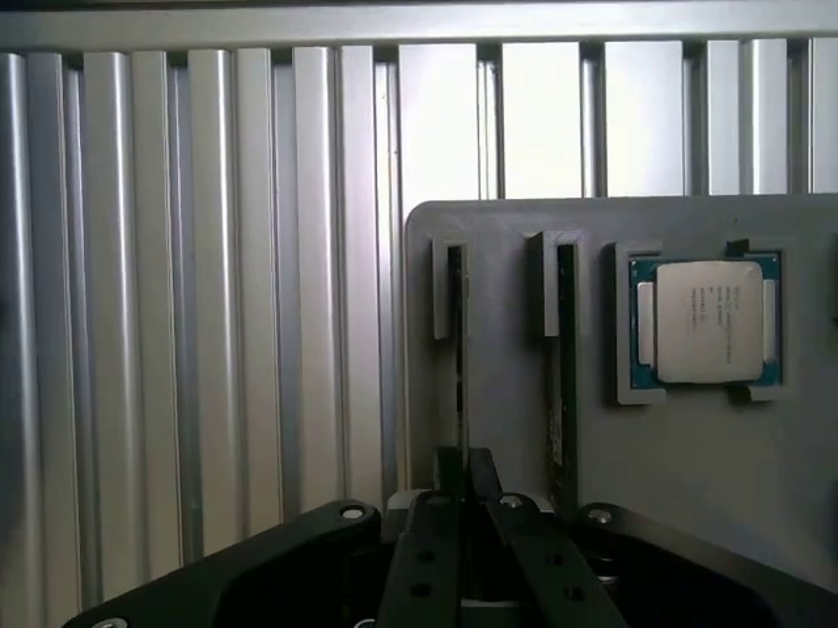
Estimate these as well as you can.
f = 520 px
Input: To pick up the processor chip located at <709, 301>, how wide is it across?
(A) 3.8 centimeters
(B) 2.1 centimeters
Output: A
Input: depth of the processor chip located at <709, 301>
(A) 12.0 centimeters
(B) 17.6 centimeters
(C) 25.9 centimeters
Output: B
Input: Find the distance between the grey plastic holder block located at <731, 471> and the camera.
(A) 8.1 centimeters
(B) 12.4 centimeters
(C) 19.1 centimeters
(D) 29.4 centimeters
Output: C
Input: Any idea how far the processor chip located at <709, 301> is from the grey plastic holder block located at <731, 471>?
(A) 14.4 centimeters
(B) 21.1 centimeters
(C) 6.7 centimeters
(D) 9.8 centimeters
Output: C
